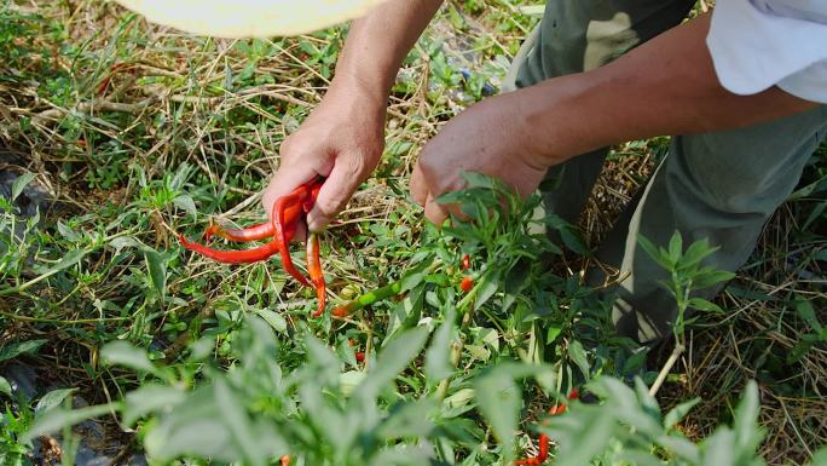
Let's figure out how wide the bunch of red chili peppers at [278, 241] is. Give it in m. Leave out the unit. 0.106
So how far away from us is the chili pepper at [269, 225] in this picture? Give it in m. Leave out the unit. 1.073
